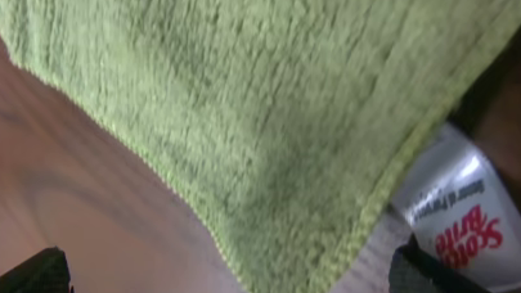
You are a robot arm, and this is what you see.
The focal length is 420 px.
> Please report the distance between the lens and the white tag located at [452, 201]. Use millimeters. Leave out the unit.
84
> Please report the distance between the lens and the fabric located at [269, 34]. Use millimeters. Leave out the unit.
101
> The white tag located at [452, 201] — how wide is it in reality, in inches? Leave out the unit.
0.8
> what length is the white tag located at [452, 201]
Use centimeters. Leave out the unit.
3.1
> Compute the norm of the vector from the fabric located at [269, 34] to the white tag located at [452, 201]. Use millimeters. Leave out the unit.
54
